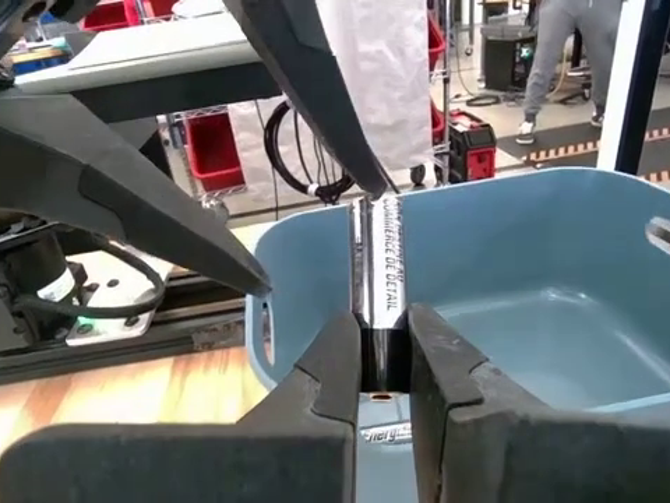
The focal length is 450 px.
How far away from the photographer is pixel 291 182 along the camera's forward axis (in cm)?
118.0

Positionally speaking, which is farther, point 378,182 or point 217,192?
point 217,192

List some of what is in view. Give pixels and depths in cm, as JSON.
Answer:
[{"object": "silver battery", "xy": [377, 266], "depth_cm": 11.0}]

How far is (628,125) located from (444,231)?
2.118 m

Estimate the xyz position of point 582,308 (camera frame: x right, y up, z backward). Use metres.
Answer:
(0.146, -0.033, -0.270)

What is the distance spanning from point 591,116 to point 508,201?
3.634 metres

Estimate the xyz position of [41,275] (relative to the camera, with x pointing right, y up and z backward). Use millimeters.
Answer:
(-182, -15, -272)

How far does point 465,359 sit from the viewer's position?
7.7cm

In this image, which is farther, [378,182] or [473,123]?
[473,123]

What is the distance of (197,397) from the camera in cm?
25.0

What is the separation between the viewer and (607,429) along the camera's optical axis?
1.41 inches

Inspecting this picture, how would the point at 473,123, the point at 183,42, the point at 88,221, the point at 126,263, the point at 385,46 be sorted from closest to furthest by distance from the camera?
the point at 88,221
the point at 126,263
the point at 183,42
the point at 385,46
the point at 473,123

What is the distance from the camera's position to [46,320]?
11.01 inches

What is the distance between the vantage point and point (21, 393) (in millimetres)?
270

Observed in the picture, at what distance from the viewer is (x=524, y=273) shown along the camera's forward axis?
28.3cm

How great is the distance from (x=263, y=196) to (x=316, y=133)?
1821mm

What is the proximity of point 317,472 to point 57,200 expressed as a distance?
3.32 inches

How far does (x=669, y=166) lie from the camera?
7.947ft
